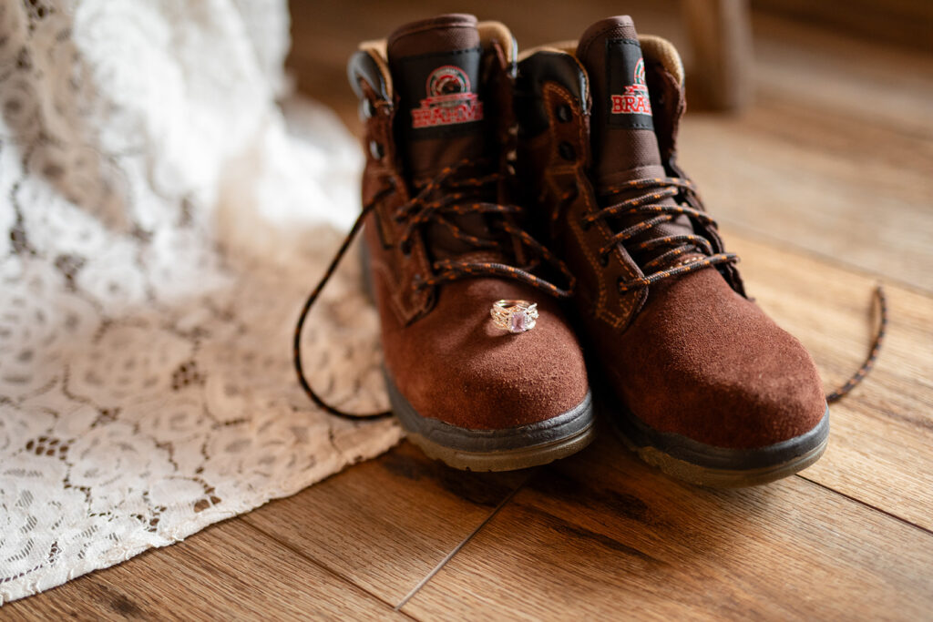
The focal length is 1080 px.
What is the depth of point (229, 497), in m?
0.581
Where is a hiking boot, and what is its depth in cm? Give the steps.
Pixel: (657, 270)
Edges: (559, 46), (753, 483)
Size in pixels = √((753 − 559)² + (483 − 46)²) = 478 px
Real size ≈ 25.8 cm
Depth = focal length × real size ÷ size in pixels = 1080 × 25.8 ÷ 478 = 58.3 cm
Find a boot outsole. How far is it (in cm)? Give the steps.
Pixel: (722, 458)
Edges: (621, 439), (815, 460)
Size in pixels = √((815 − 621)² + (460 − 439)²) = 195 px
Real size ≈ 9.7 cm
Depth = focal length × real size ÷ size in pixels = 1080 × 9.7 ÷ 195 = 53.7 cm
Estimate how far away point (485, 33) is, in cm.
63.0
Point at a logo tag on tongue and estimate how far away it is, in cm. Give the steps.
Pixel: (627, 86)
Edges: (620, 39), (633, 128)
Size in pixels = √((633 − 620)² + (128 − 39)²) = 90 px
Real size ≈ 4.9 cm
Depth = focal length × real size ÷ size in pixels = 1080 × 4.9 ÷ 90 = 58.8 cm
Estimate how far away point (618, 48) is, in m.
0.584
